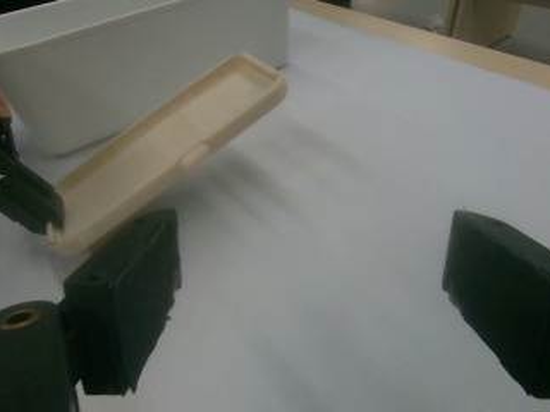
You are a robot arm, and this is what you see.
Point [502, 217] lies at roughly 234 millimetres from the camera.
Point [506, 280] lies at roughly 76 millimetres from the camera.
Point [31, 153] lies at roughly 335 millimetres from the camera.
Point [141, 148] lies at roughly 272 millimetres from the camera.
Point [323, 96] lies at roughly 359 millimetres from the camera.
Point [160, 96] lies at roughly 344 millimetres from the camera.
